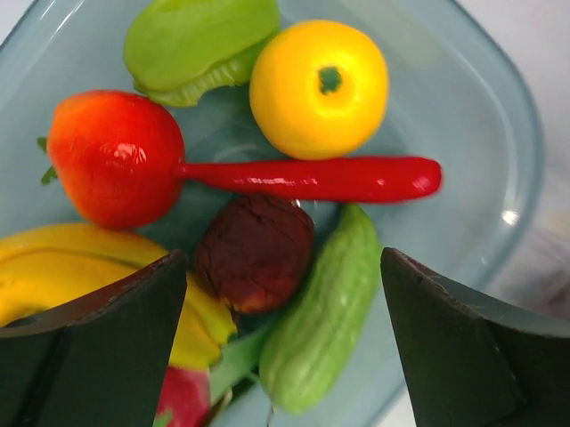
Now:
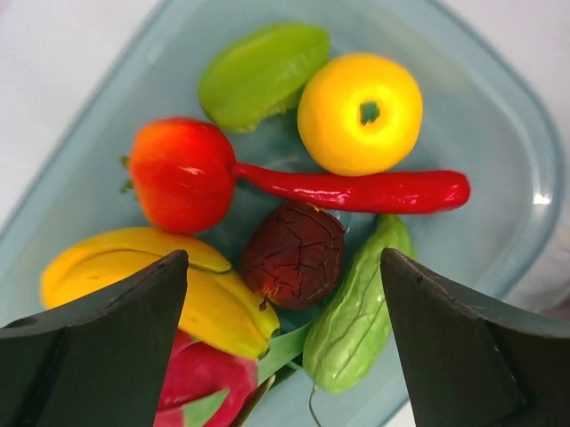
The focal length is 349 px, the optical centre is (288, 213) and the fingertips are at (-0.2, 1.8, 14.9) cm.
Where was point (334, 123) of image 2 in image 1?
[291, 94]
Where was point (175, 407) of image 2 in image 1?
out of view
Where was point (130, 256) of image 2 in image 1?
[52, 257]
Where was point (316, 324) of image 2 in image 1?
[274, 332]
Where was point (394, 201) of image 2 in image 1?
[359, 190]
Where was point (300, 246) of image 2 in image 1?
[263, 243]
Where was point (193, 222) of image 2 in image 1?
[134, 215]
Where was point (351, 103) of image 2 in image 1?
[309, 71]
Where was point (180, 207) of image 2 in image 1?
[117, 197]
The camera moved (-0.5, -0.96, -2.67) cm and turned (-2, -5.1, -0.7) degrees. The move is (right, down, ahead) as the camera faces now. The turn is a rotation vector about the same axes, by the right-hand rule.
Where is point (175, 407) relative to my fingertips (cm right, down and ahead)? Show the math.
Match in image 1: out of view, so can't triangulate
Depth ≈ 19.2 cm
Right of the camera ≈ -6.3 cm
Down from the camera ≈ 10.9 cm
From the fingertips = (right, down, depth) − fingertips = (-6.3, 10.9, 19.2) − (-0.2, 1.8, 14.9) = (-6.1, 9.1, 4.3) cm
Between the fingers? no
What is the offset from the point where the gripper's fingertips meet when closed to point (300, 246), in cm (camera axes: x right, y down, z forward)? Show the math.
Match in image 1: (263, 243)
Lens distortion: small, but the shift is too small to rely on once the turn is undone
Depth ≈ 21.1 cm
Right of the camera = (x − centre x) × depth ÷ focal length = (300 − 288) × 21.1 ÷ 349 = 0.7 cm
Down from the camera = (y − centre y) × depth ÷ focal length = (246 − 213) × 21.1 ÷ 349 = 2.0 cm
From the fingertips = (right, down, depth) − fingertips = (0.7, 2.0, 21.1) − (-0.2, 1.8, 14.9) = (0.9, 0.2, 6.2) cm
Between the fingers? no
